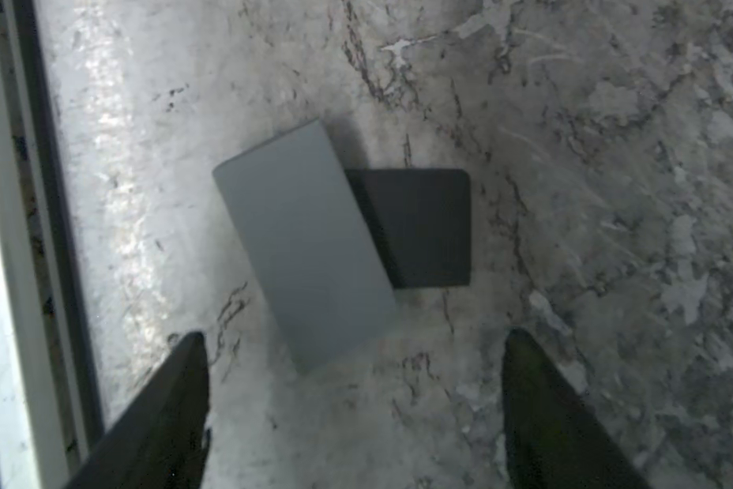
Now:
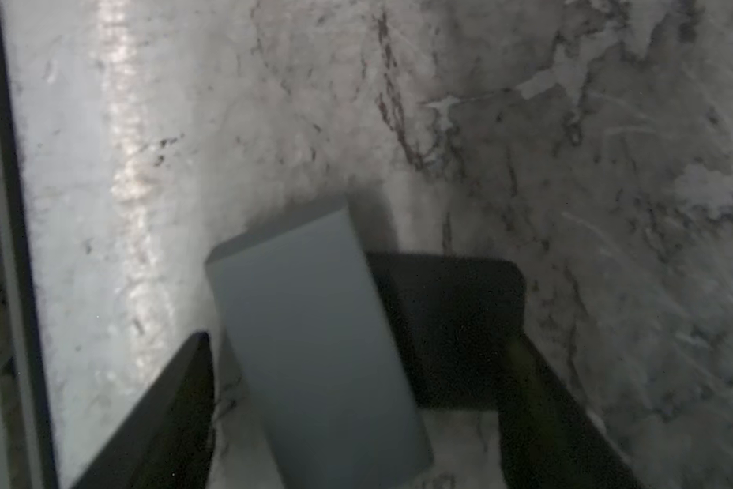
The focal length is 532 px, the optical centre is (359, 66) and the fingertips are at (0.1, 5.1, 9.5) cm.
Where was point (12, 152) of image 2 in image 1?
[46, 112]
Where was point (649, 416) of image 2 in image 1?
[585, 293]
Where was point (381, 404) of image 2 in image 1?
[358, 275]
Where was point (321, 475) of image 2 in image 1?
[315, 341]
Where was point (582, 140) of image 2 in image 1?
[511, 68]
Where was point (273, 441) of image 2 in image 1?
[277, 314]
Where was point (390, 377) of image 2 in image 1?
[370, 265]
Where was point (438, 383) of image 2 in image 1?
[409, 269]
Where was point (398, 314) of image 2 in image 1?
[373, 217]
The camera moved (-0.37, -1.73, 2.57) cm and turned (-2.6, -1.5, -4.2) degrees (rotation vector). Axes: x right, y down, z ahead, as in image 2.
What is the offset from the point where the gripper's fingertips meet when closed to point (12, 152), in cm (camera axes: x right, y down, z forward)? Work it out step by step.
Same point in image 1: (46, 112)
Lens distortion: small
With the camera's turn undone = (46, 112) rotated by (2.6, 1.5, 4.2) degrees = (63, 65)
Parallax in y = 65 - 152 = -87 px
Pixels from centre = 65 - 66 = -1 px
Depth = (focal length * move down - pixels from centre * move ahead) / parallax = (532 * (-1.73) - (-1) * 2.57) / (-87) = (-920.36 - (-2.57)) / (-87) = -917.79 / (-87) = 10.5 cm
Right of the camera = (x - centre x) * depth / focal length = (12 - 359) * 10.5 / 532 = -6.8 cm
Down from the camera = (y - centre y) * depth / focal length = (152 - 66) * 10.5 / 532 = 1.7 cm
Offset = (right, down, depth) - fingertips = (-6.8, 1.7, 10.5) - (0.1, 5.1, 9.5) = (-6.9, -3.4, 1.0) cm
Between the fingers? no
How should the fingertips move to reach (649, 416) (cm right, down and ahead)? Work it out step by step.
Same point in image 1: (585, 293)
Lens distortion: small
With the camera's turn undone = (585, 293) rotated by (2.6, 1.5, 4.2) degrees = (581, 284)
Parallax in y = 284 - 416 = -132 px
Pixels from centre = 284 - 66 = 218 px
Depth = (focal length * move down - pixels from centre * move ahead) / parallax = (532 * (-1.73) - 218 * 2.57) / (-132) = (-920.36 - 560.26) / (-132) = -1480.62 / (-132) = 11.2 cm
Right of the camera: about 6.1 cm
Down from the camera: about 6.9 cm
Offset = (right, down, depth) - fingertips = (6.1, 6.9, 11.2) - (0.1, 5.1, 9.5) = (6.0, 1.8, 1.7) cm
Between the fingers? no
